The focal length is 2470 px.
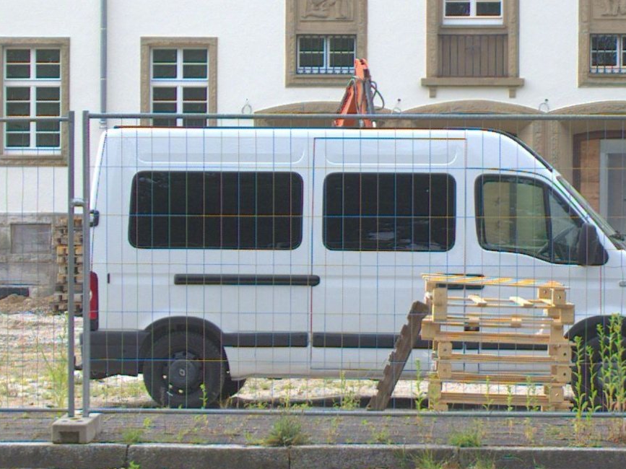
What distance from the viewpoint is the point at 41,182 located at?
163 feet

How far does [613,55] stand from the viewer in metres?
48.9

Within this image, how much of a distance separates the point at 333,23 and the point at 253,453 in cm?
3476

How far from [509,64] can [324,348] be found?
95.2 ft

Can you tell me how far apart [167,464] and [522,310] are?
3516mm

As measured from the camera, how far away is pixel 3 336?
33288 millimetres

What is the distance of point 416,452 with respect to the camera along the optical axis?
1476 cm

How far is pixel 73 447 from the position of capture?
15.0 meters

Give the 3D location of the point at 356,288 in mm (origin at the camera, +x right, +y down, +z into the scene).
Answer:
(361, 451, 20691)

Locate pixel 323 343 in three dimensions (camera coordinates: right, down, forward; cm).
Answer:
(9, 91, 2071)

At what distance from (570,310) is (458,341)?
826 mm

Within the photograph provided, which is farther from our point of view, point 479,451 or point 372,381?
point 372,381

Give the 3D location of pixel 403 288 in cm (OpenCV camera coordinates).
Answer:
(76, 45, 2067)

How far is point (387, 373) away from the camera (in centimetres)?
2071

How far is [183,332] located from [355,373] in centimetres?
154

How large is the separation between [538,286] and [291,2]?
32.0m

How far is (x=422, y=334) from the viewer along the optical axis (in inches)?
812

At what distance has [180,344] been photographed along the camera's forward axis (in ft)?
68.6

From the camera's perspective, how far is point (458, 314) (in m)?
17.4
